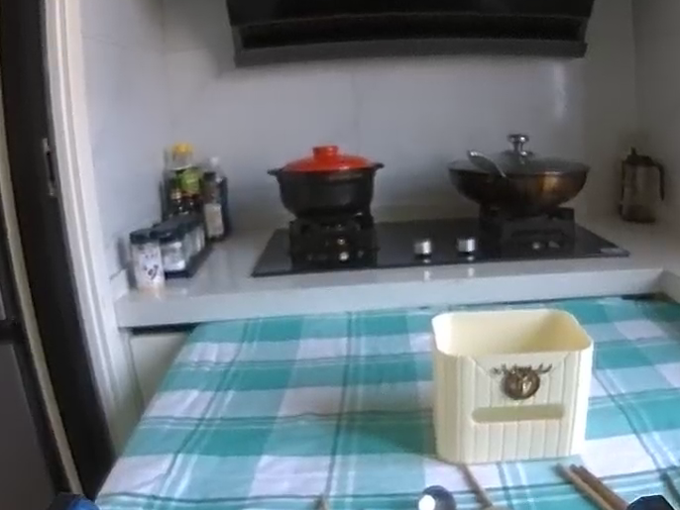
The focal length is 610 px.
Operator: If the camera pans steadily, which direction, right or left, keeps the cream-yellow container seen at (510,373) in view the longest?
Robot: right
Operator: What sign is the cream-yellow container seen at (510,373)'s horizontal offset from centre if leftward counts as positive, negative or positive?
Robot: negative
